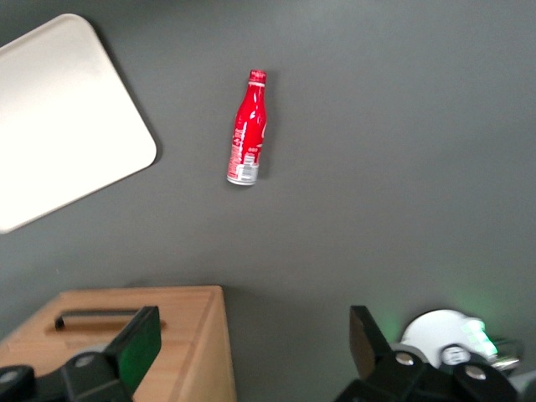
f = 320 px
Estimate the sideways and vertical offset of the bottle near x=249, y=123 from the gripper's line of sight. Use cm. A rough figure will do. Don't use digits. Left three centimetres / up thirteen centimetres.
